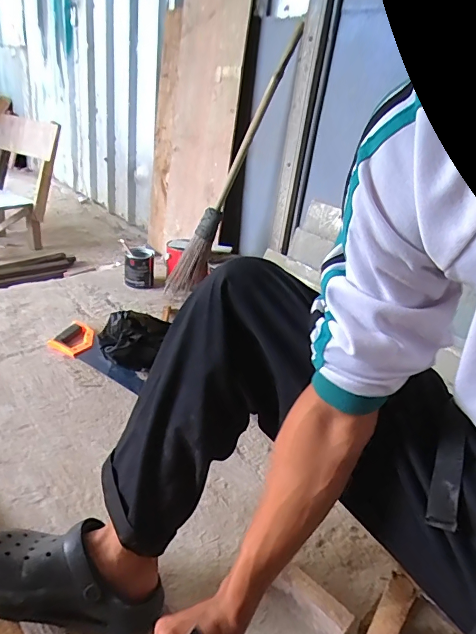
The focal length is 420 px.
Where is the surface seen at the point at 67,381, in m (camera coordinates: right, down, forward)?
(-0.427, 0.162, 1.052)

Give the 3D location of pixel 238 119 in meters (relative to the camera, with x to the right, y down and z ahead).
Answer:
(0.003, -0.737, 1.575)

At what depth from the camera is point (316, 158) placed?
4.379ft

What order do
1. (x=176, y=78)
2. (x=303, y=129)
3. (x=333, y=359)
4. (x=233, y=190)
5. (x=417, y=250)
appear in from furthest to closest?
(x=176, y=78) > (x=233, y=190) > (x=303, y=129) > (x=333, y=359) > (x=417, y=250)

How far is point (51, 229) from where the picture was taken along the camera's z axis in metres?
2.20

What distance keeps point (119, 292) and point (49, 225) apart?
0.95 meters

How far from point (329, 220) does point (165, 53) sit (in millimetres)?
1393

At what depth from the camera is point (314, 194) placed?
4.521ft

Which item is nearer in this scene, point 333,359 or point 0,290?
point 333,359

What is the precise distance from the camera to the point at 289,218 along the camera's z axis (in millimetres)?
1434

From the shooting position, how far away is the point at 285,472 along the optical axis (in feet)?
1.41

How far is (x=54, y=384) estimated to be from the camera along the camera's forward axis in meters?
1.04

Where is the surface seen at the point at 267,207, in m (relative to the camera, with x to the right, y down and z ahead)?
(0.111, -0.409, 1.574)

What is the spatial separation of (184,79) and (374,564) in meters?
1.90

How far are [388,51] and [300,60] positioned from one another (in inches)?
10.47

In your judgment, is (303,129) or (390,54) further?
(303,129)

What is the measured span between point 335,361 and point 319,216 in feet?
3.50

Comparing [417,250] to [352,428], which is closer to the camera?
[417,250]

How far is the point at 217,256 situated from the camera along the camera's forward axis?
1.56 meters

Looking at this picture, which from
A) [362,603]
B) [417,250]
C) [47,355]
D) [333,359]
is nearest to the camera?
[417,250]

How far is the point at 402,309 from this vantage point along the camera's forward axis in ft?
1.07

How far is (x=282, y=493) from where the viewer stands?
0.43 m

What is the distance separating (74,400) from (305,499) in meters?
0.74
